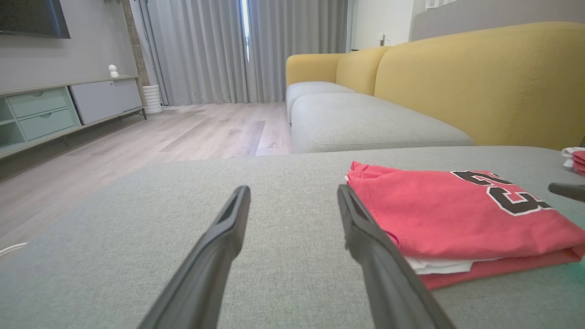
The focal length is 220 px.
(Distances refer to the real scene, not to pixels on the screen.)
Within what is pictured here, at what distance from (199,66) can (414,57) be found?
3211 millimetres

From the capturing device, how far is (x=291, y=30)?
10.521ft

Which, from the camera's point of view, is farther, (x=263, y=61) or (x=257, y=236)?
(x=263, y=61)

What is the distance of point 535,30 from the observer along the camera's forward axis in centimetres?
56.7

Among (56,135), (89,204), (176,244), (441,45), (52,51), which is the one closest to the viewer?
(176,244)

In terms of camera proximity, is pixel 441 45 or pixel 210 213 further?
pixel 441 45

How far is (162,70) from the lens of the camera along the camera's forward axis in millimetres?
3360

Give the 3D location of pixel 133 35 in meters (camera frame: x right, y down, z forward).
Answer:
(-1.926, -1.687, 2.630)

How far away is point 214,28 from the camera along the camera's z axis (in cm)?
316.0

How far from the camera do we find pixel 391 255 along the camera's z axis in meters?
0.069

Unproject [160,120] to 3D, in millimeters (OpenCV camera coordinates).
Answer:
(-1527, -626, 2572)

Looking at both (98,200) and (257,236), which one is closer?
(257,236)

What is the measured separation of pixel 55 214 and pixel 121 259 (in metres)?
1.124

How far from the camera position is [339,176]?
0.355 m

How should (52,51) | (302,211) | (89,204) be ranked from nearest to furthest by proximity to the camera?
(302,211) → (89,204) → (52,51)

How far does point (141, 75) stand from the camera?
109.54 inches

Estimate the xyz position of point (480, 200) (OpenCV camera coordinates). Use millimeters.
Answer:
(198, 28, 228)

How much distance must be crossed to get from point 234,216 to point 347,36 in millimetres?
3861

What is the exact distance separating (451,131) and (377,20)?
6.765ft

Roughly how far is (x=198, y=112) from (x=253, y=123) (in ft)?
3.614

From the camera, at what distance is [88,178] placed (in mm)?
1244

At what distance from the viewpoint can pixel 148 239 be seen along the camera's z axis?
24.7 centimetres

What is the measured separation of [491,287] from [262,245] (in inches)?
8.30
